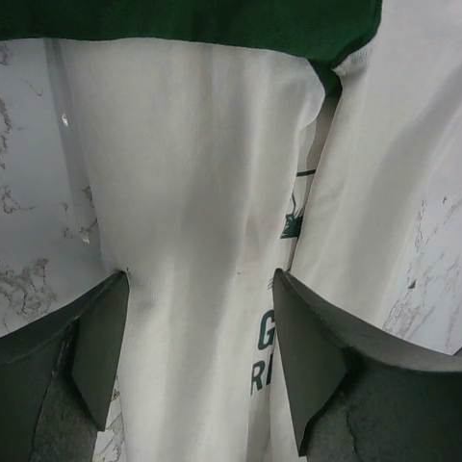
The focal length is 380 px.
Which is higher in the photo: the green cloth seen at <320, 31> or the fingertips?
the green cloth seen at <320, 31>
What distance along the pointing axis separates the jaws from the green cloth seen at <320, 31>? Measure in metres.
0.06
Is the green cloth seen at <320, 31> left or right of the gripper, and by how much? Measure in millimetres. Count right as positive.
43
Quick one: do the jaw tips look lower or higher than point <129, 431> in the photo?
higher
